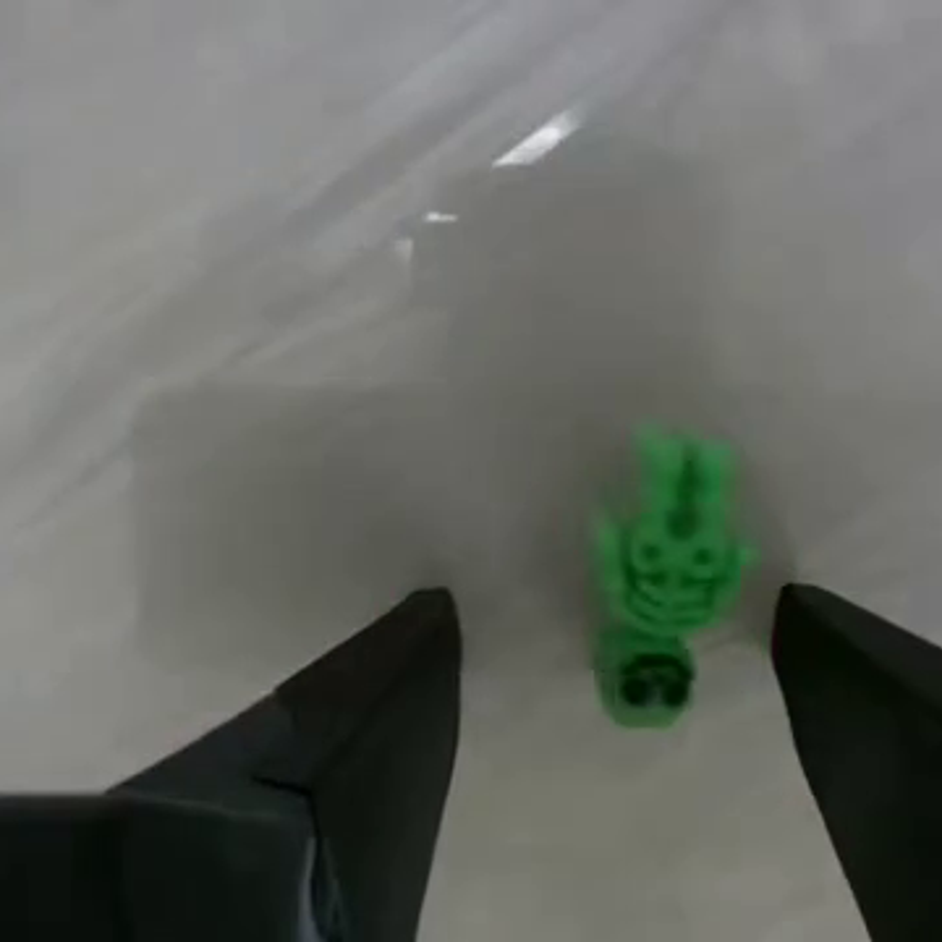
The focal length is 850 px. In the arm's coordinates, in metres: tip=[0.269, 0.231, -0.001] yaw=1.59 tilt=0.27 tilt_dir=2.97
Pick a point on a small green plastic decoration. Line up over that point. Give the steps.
Small green plastic decoration: pixel (660, 566)
Going straight down, the gripper lands at: (616, 626)
Gap right in the picture ~ 0.003 m
Gap up in the picture ~ 0.010 m
Picture right, in the arm's axes = (cos(yaw), sin(yaw)) = (cos(1.59), sin(1.59)) = (-0.019, 1.000)
Picture up, in the arm's axes = (-sin(yaw), cos(yaw)) = (-1.000, -0.019)
Move = gap right * picture right + gap up * picture up = 0.003 * (-0.019, 1.000) + 0.010 * (-1.000, -0.019) = (-0.010, 0.003) m
Goal = tip + move = (0.269, 0.231) + (-0.010, 0.003) = (0.259, 0.234) m
Distance to move = sqrt((-0.010)**2 + 0.003**2) = 0.010 m
Lined up before the move (within 0.02 m)? 0.010 < 0.02, so yes
